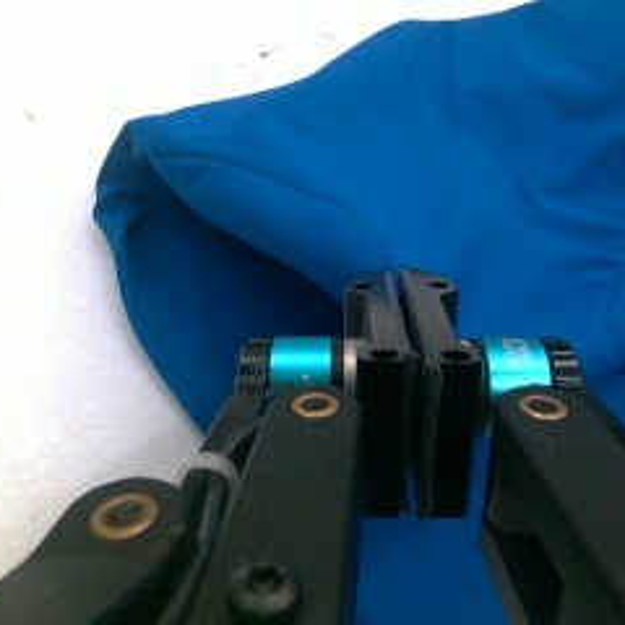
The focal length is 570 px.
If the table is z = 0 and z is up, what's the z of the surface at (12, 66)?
0.0 cm
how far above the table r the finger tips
6.1 cm
